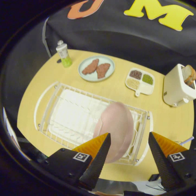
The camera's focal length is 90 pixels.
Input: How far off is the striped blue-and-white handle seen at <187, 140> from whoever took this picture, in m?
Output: 0.153 m
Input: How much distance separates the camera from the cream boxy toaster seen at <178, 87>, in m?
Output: 0.249 m
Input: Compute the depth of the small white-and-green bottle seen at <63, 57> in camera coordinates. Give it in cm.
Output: 43.3 cm
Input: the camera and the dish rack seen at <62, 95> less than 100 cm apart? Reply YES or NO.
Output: YES
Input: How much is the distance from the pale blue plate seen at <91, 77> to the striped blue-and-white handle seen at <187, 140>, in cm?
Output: 55.9 cm
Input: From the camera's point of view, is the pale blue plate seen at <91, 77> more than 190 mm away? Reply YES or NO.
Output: YES
